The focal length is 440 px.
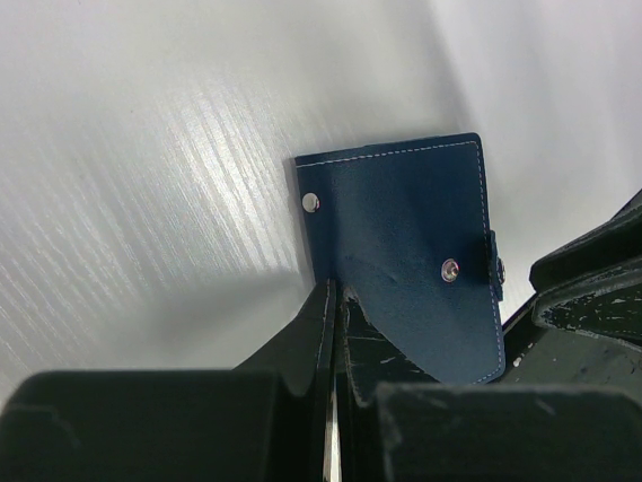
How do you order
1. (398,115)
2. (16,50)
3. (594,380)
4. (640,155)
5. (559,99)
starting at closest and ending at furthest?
(16,50) < (398,115) < (559,99) < (594,380) < (640,155)

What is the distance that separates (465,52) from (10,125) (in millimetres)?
173

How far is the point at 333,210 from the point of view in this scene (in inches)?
5.95

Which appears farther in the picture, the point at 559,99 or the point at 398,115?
the point at 559,99

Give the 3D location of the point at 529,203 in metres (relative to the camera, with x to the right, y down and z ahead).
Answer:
(0.108, -0.019, 0.225)

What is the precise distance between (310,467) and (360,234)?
3.97 inches

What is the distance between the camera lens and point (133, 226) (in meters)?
0.129

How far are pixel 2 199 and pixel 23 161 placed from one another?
0.011 metres

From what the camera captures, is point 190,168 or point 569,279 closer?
point 190,168

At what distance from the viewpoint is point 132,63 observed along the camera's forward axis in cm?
12.6

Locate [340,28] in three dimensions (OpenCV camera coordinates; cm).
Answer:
(0.7, -7.7, 16.0)

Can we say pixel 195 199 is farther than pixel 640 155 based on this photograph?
No

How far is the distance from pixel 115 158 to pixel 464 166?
0.411 ft

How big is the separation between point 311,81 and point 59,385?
14.0 cm

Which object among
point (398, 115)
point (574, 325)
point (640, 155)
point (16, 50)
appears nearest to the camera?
point (16, 50)

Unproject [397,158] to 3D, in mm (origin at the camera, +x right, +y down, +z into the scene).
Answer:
(28, -30, 159)

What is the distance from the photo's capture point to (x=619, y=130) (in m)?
0.266

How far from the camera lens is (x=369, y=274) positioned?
0.158 meters

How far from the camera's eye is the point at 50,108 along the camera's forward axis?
116 millimetres

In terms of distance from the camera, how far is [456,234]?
0.174 meters

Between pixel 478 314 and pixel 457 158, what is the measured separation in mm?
65

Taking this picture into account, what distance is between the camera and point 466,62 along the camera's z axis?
19.4cm

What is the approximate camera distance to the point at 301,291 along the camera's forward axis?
0.159 m
